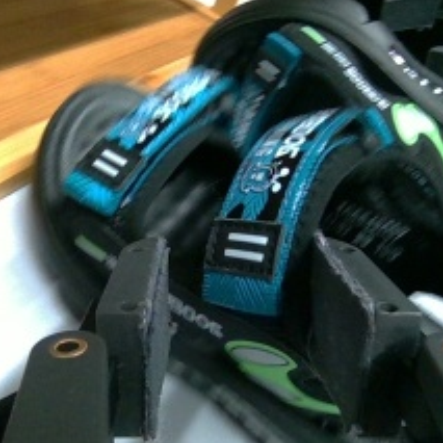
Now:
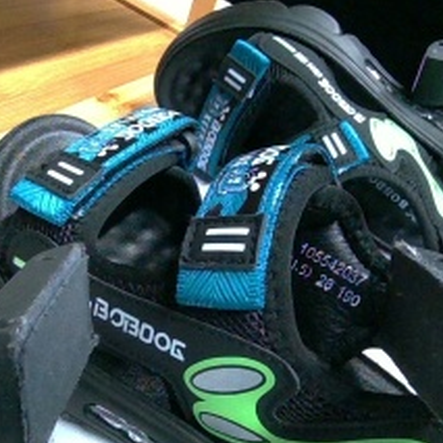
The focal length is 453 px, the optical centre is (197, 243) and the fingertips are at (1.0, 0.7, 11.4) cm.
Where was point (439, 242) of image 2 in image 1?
out of view
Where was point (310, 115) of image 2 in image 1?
[338, 101]
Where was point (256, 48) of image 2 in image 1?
[287, 41]
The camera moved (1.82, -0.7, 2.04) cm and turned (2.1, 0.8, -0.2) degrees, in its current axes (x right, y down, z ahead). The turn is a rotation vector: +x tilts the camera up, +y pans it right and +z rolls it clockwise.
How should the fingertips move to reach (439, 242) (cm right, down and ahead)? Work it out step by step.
Match in image 1: out of view, so can't triangulate
Depth ≈ 19.6 cm
Right of the camera = (x − centre x) × depth ÷ focal length = (439 − 197) × 19.6 ÷ 453 = 10.5 cm
Down from the camera = (y − centre y) × depth ÷ focal length = (242 − 243) × 19.6 ÷ 453 = 0.0 cm
From the fingertips = (right, down, depth) − fingertips = (10.5, 0.0, 19.6) − (1.0, 0.7, 11.4) = (9.5, -0.7, 8.2) cm
Would closing now pinch that exact spot? no
